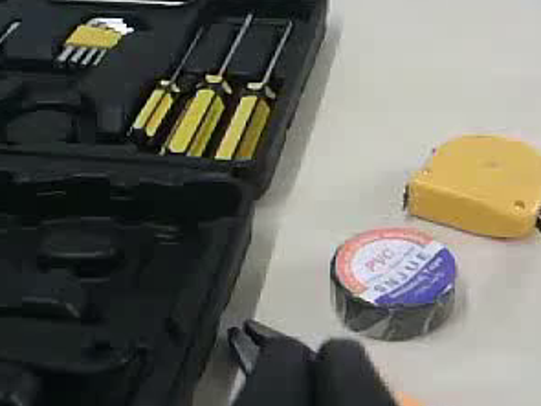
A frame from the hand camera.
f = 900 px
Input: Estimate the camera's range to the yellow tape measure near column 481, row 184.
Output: Roughly 42.0 cm.
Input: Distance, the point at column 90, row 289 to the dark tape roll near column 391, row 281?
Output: Roughly 12.8 cm.
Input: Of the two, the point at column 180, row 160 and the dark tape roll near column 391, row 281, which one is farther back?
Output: The point at column 180, row 160.
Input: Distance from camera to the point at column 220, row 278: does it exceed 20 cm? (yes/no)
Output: Yes.
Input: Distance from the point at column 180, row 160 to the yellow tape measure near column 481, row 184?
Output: Roughly 14.2 cm.
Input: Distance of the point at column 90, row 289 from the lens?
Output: Roughly 39.1 cm.
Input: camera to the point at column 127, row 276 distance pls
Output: Roughly 39.6 cm.
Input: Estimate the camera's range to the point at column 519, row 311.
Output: Roughly 38.0 cm.
